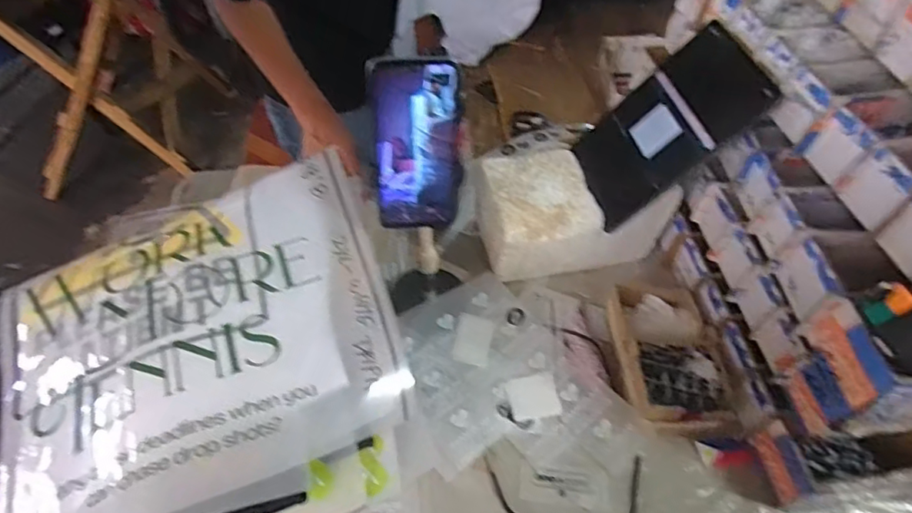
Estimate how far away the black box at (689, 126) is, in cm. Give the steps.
Opposite edges: (590, 193), (751, 55)
Physical size: about 26.8 cm
Size in the image = sqrt((751 - 590)^2 + (193 - 55)^2) = 212 px
Focal length: about 580 px
Depth = focal length * physical size / size in the image = 580 * 26.8 / 212 = 73.3 cm
